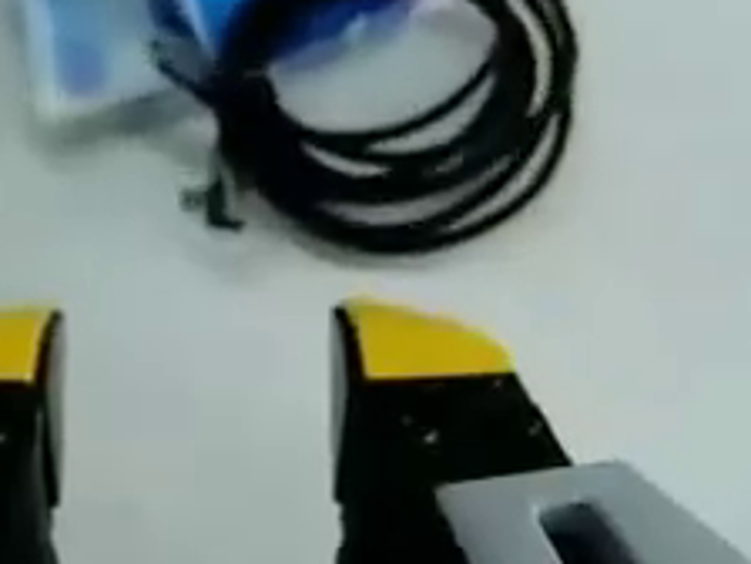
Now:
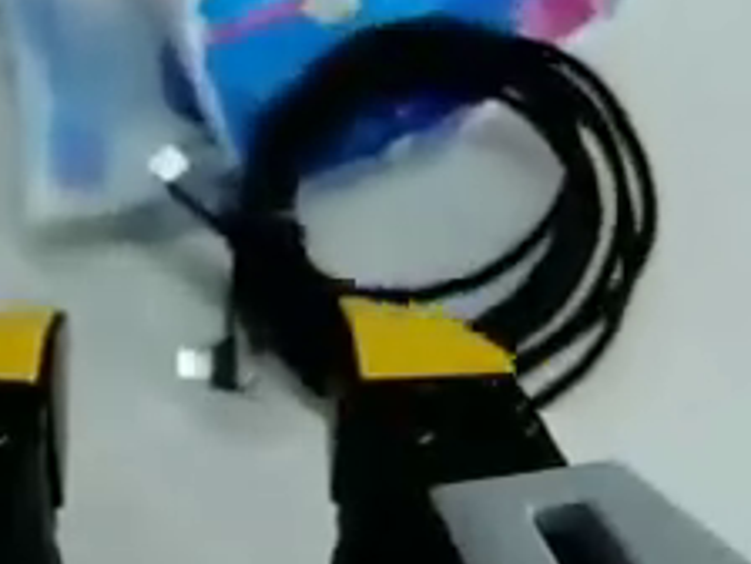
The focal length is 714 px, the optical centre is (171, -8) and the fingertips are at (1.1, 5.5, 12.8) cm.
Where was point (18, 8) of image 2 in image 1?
out of view
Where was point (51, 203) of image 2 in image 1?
[60, 104]
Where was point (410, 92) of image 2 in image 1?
out of view
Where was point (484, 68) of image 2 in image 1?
out of view
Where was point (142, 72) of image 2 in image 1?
[130, 0]
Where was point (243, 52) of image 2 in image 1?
out of view
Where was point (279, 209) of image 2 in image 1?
[254, 70]
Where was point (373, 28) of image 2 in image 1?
out of view
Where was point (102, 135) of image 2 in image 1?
[99, 49]
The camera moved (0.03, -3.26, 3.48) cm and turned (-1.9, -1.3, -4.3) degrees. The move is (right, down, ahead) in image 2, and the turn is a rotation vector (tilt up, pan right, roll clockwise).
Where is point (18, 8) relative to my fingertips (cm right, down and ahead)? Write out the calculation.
Same point in image 1: out of view, so can't triangulate
Depth: about 23.8 cm
Right of the camera = (x - centre x) * depth / focal length = (18 - 171) * 23.8 / 714 = -5.1 cm
Down from the camera = (y - centre y) * depth / focal length = (8 - (-8)) * 23.8 / 714 = 0.5 cm
From the fingertips = (right, down, depth) - fingertips = (-5.1, 0.5, 23.8) - (1.1, 5.5, 12.8) = (-6.2, -5.0, 11.0) cm
Between the fingers? no
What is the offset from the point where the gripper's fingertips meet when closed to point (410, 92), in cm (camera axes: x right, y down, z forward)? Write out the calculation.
Same point in image 1: out of view, so can't triangulate
Depth: about 18.3 cm
Right of the camera: about 6.4 cm
Down from the camera: about 2.7 cm
From the fingertips = (right, down, depth) - fingertips = (6.4, 2.7, 18.3) - (1.1, 5.5, 12.8) = (5.3, -2.8, 5.5) cm
Between the fingers? no
